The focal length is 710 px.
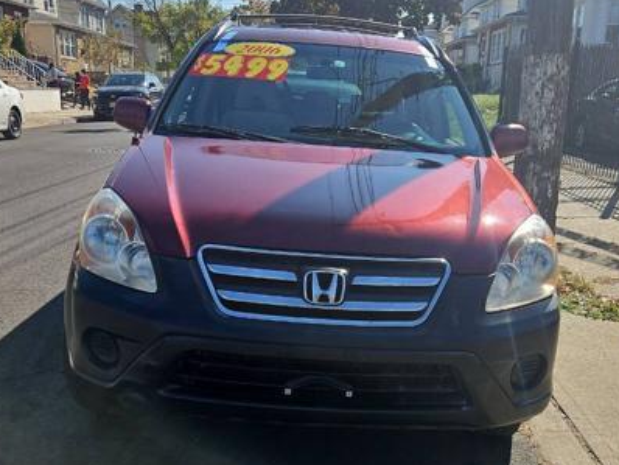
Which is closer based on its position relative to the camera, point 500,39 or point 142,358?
point 142,358

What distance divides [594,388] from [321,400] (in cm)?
204

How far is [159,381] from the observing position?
246cm

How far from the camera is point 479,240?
2.63 meters

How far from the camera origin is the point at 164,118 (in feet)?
12.5

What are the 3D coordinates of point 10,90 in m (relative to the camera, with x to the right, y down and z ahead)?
(-6.69, -3.14, 16.55)

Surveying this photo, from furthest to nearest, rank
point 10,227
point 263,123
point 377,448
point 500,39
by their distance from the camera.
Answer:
point 500,39, point 10,227, point 263,123, point 377,448

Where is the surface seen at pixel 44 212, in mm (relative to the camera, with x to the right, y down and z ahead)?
(-2957, -216, 8139)

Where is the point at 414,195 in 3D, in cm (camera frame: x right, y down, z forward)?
(42, -15, 287)

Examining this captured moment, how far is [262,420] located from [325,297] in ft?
1.61

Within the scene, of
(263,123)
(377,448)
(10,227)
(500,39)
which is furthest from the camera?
(500,39)

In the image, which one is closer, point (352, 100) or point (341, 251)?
point (341, 251)

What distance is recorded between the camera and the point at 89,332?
2.57 m

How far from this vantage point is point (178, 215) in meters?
2.65

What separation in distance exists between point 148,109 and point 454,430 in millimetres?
2577

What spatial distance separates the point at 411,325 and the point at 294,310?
0.41 meters

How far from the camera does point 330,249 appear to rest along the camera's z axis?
2.51m

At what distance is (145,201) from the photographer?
275cm

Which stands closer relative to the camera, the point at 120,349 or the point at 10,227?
the point at 120,349

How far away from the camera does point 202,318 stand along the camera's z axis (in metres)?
2.42

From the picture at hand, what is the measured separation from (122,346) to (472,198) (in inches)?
58.4

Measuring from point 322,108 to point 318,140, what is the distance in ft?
1.33

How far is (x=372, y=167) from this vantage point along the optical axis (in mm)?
3167
